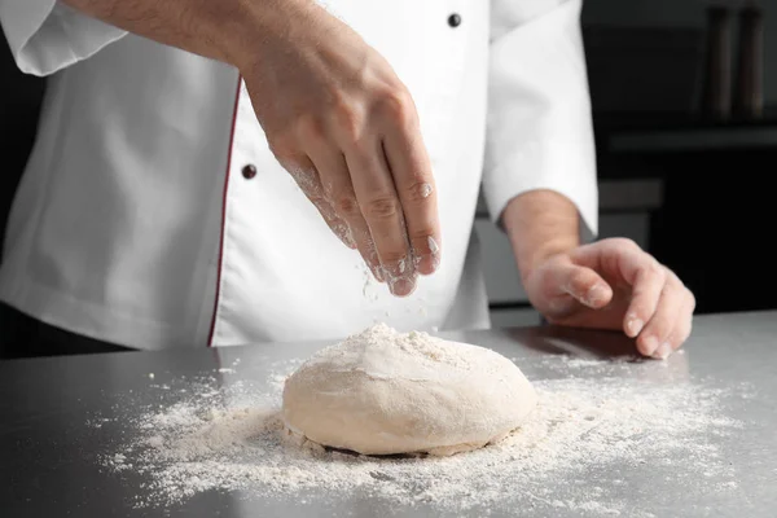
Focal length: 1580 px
For the ball of dough at (407, 394) and point (156, 209), whose distance to the camera is larger? -> Point (156, 209).
Camera-wise, point (341, 191) or point (1, 293), which is closer? -> Point (341, 191).
Quick one: depth of point (439, 435)? -> 1168 millimeters.
